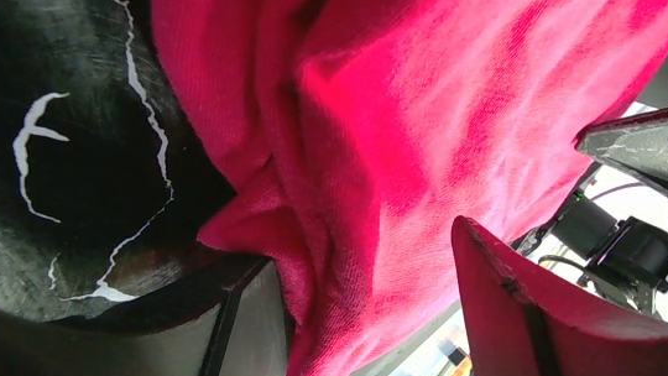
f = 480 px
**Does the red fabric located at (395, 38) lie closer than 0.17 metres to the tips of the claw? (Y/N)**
Y

